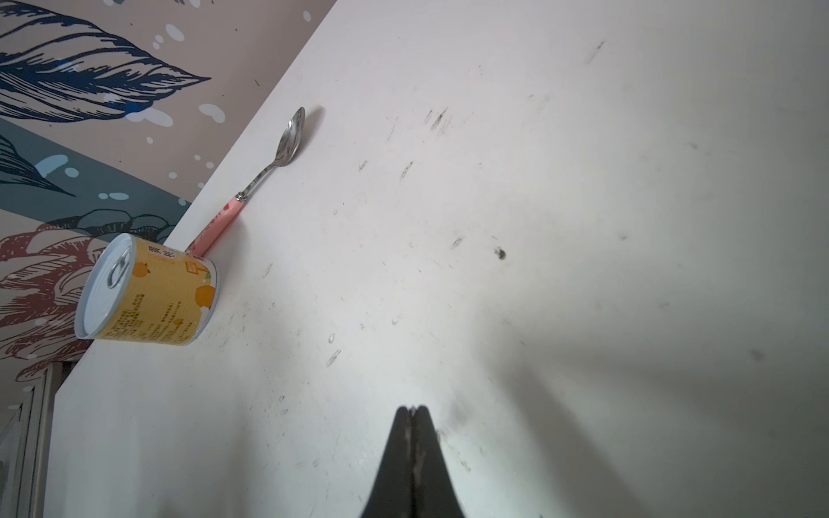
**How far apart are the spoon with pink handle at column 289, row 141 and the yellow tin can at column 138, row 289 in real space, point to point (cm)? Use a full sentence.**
The real-world distance between the spoon with pink handle at column 289, row 141 and the yellow tin can at column 138, row 289 is approximately 15.5 cm.

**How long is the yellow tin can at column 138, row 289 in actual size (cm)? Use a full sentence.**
The longest visible dimension of the yellow tin can at column 138, row 289 is 9.8 cm.

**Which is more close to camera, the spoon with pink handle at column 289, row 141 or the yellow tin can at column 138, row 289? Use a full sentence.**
Checking the spoon with pink handle at column 289, row 141 against the yellow tin can at column 138, row 289, the one with less depth is the yellow tin can.

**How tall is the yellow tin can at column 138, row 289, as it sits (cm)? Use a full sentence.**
The yellow tin can at column 138, row 289 stands 6.2 cm high.

